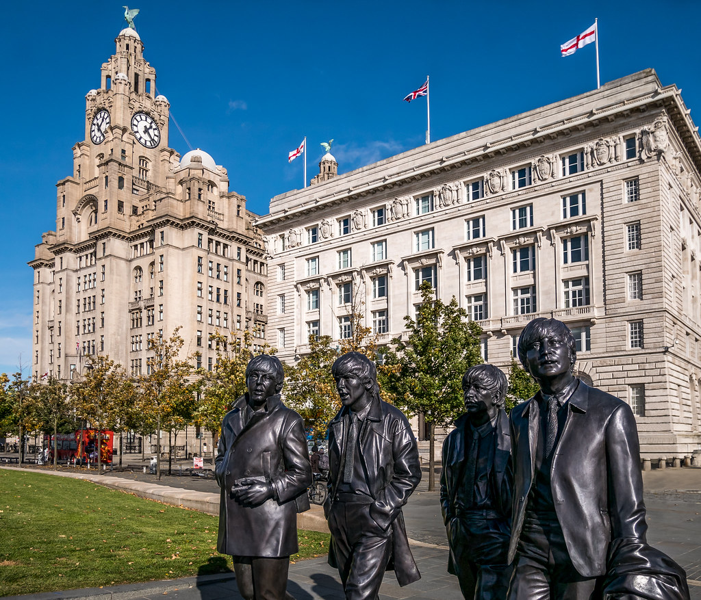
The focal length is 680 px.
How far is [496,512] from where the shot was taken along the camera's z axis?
5691mm

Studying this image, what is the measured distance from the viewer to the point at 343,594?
29.7ft

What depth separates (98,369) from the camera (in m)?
42.2

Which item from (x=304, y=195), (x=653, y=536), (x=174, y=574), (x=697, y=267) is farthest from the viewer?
(x=304, y=195)

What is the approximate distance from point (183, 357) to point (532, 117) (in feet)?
158

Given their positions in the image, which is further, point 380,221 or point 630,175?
point 380,221

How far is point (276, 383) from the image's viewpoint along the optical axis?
6.15 metres

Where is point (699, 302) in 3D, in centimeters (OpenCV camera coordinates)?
(2621, 21, 5097)

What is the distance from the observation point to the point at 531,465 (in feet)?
12.4

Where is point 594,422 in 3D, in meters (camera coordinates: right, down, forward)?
(1.31, 0.66, 3.66)

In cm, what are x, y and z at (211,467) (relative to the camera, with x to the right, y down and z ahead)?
(-901, 1090, 4419)

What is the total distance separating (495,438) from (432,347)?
2358 centimetres

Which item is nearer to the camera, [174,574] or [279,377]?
[279,377]

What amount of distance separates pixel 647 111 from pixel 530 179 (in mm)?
8798

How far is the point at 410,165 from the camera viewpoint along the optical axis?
55.7 meters

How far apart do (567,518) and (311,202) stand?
191ft

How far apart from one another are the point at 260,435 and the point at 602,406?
324cm

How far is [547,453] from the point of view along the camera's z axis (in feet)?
12.4

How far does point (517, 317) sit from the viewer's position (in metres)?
47.0

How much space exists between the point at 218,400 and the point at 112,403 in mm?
10110

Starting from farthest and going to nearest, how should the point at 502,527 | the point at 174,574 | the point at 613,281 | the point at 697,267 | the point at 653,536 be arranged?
the point at 697,267, the point at 613,281, the point at 653,536, the point at 174,574, the point at 502,527

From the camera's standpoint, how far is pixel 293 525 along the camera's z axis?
5.96 meters
